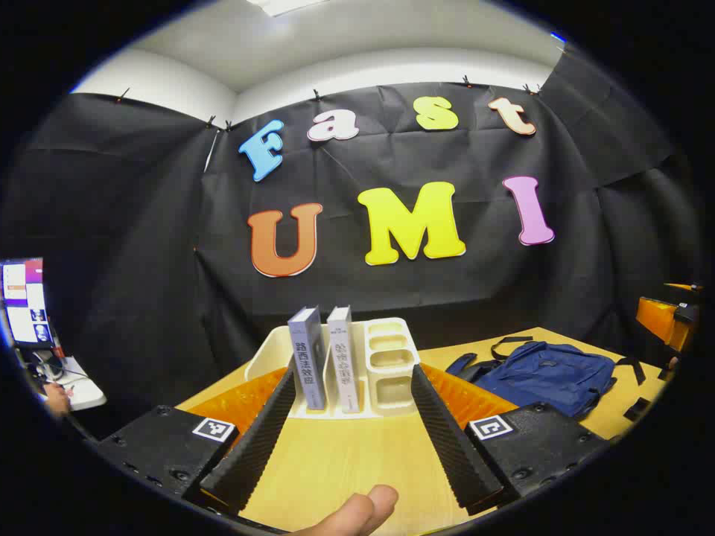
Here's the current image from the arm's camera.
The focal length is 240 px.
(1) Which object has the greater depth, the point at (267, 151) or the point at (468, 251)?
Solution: point at (267, 151)
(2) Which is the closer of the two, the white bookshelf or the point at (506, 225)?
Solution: white bookshelf
